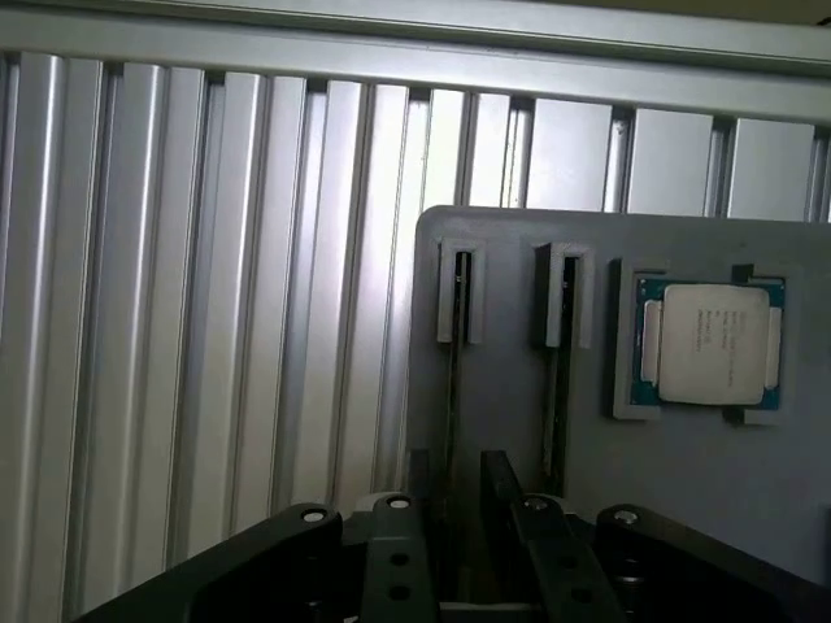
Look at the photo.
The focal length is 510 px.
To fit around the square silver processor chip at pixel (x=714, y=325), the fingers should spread 4 cm.
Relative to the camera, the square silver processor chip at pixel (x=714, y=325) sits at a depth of 18 cm.
